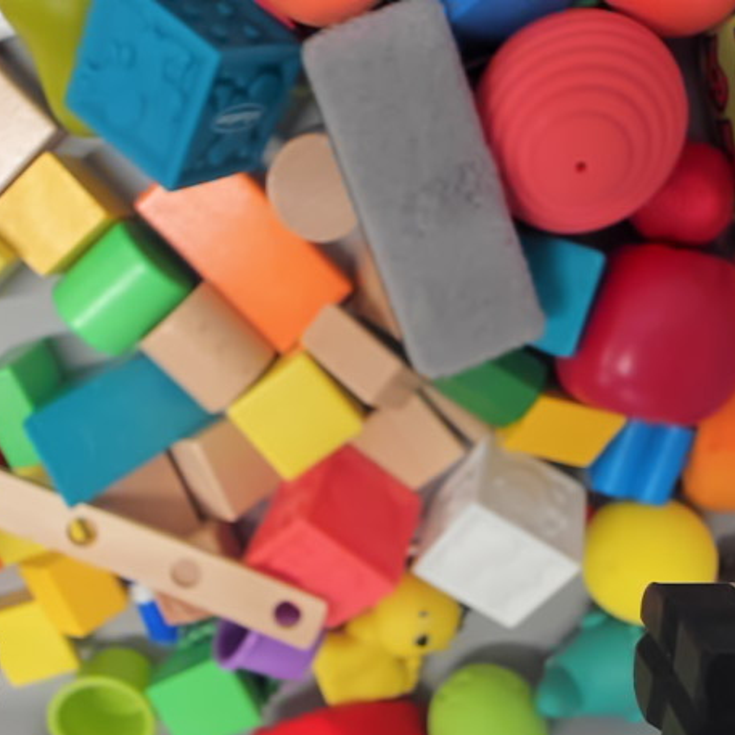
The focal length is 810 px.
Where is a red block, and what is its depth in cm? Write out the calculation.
Pixel: (335, 531)
Endpoints: (300, 586), (385, 474)
Size in pixels = √((385 - 300)² + (586 - 474)²) = 141 px
Real size ≈ 6.5 cm
Depth = focal length · real size / size in pixels = 810 · 6.5 / 141 = 37.3 cm
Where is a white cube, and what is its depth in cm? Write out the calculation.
Pixel: (504, 529)
Endpoints: (466, 605), (547, 464)
Size in pixels = √((547 - 466)² + (605 - 464)²) = 163 px
Real size ≈ 7.5 cm
Depth = focal length · real size / size in pixels = 810 · 7.5 / 163 = 37.3 cm
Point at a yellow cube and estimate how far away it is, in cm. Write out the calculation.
Pixel: (296, 414)
Endpoints: (259, 450), (335, 382)
Size in pixels = √((335 - 259)² + (450 - 382)²) = 102 px
Real size ≈ 4.6 cm
Depth = focal length · real size / size in pixels = 810 · 4.6 / 102 = 36.5 cm
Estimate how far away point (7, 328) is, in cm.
38.7
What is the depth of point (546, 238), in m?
0.326
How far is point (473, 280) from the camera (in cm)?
30.1
